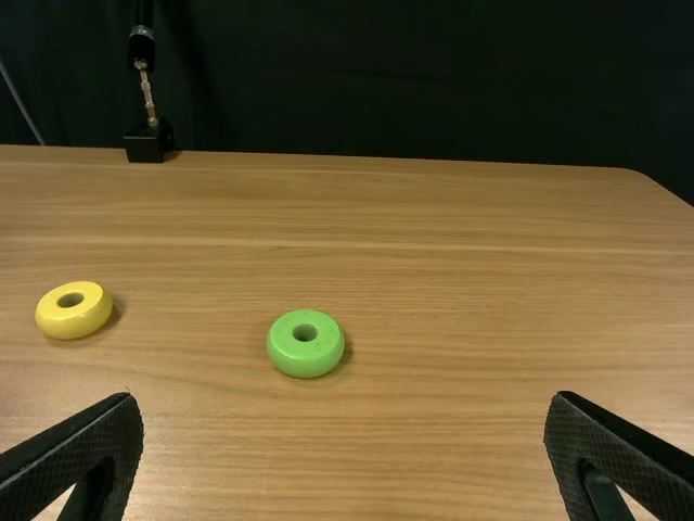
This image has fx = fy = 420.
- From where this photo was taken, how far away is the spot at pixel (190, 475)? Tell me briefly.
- The spot at pixel (190, 475) lies at roughly 23cm from the camera.
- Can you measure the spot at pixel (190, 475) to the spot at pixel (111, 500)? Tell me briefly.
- The straight-line distance between the spot at pixel (190, 475) and the spot at pixel (111, 500) is 16cm.
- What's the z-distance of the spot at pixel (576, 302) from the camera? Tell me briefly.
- Relative to the camera, the spot at pixel (576, 302) sits at a depth of 36cm.
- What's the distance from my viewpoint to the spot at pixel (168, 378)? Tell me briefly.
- The distance between the lens and the spot at pixel (168, 378) is 28cm.
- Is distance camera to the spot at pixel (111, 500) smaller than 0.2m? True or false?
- True
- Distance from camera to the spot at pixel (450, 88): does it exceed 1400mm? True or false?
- False
